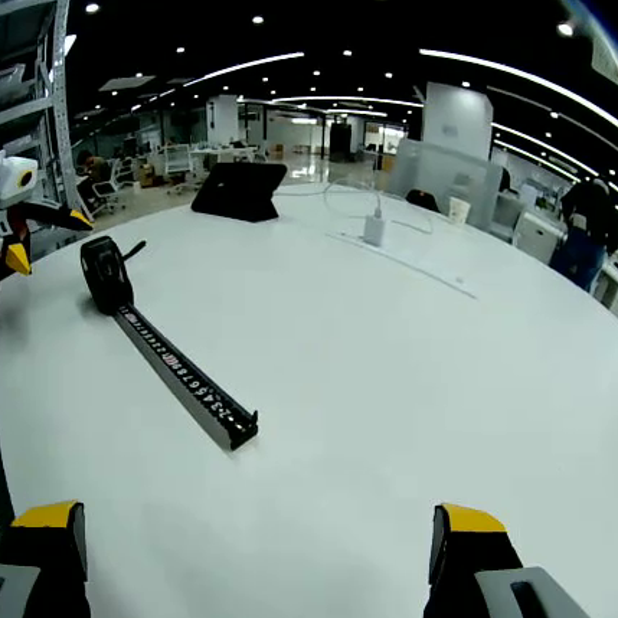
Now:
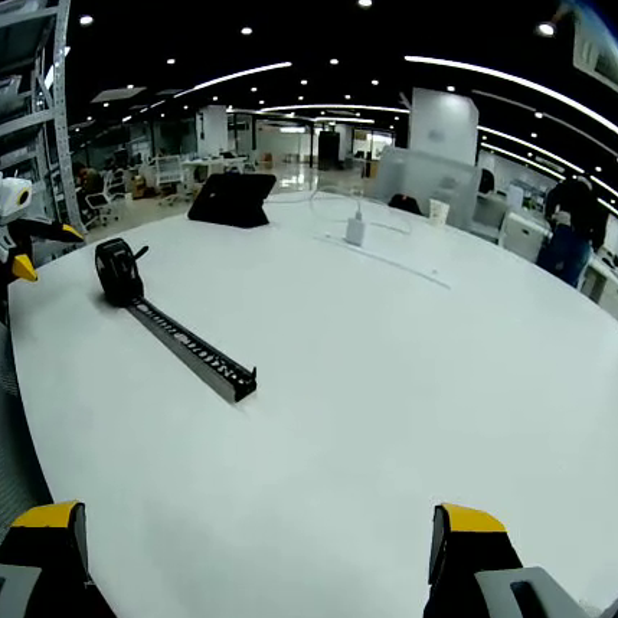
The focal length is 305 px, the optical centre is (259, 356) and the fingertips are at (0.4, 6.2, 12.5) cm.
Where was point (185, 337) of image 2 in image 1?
[174, 360]
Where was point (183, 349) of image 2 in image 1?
[172, 375]
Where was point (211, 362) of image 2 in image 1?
[202, 396]
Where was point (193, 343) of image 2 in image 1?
[184, 369]
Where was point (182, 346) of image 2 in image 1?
[170, 371]
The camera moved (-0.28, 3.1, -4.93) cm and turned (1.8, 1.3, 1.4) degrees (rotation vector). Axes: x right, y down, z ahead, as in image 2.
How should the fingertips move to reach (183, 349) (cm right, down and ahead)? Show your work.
Same point in image 1: (172, 375)
Lens distortion: small
Corrected for the turn = (172, 375) rotated by (-1.8, -1.3, -1.4) degrees = (165, 387)
Parallax in y = 387 - 349 = 38 px
Pixels from centre = 387 - 356 = 31 px
Depth = (focal length · move down - pixels from centre · move ahead) / parallax = (305 · 3.1 - 31 · (-4.93)) / 38 = (945.5 - (-152.83)) / 38 = 1098.33 / 38 = 28.9 cm
Right of the camera ≈ -7.4 cm
Down from the camera ≈ -0.7 cm
From the fingertips = (right, down, depth) - fingertips = (-7.4, -0.7, 28.9) - (0.4, 6.2, 12.5) = (-7.8, -6.9, 16.4) cm
If I closed now, would that point be between the fingertips? no
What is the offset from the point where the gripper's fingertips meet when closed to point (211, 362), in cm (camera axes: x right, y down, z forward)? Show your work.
Same point in image 1: (202, 396)
Lens distortion: small
Corrected for the turn = (202, 396) rotated by (-1.8, -1.3, -1.4) degrees = (196, 407)
Parallax in y = 407 - 362 = 45 px
Pixels from centre = 407 - 356 = 51 px
Depth = (focal length · move down - pixels from centre · move ahead) / parallax = (305 · 3.1 - 51 · (-4.93)) / 45 = (945.5 - (-251.43)) / 45 = 1196.93 / 45 = 26.6 cm
Right of the camera = (x - centre x) · depth / focal length = (211 - 259) · 26.6 / 305 = -4.2 cm
Down from the camera = (y - centre y) · depth / focal length = (362 - 356) · 26.6 / 305 = 0.5 cm
From the fingertips = (right, down, depth) - fingertips = (-4.2, 0.5, 26.6) - (0.4, 6.2, 12.5) = (-4.6, -5.7, 14.1) cm
If I closed now, would that point be between the fingertips? no
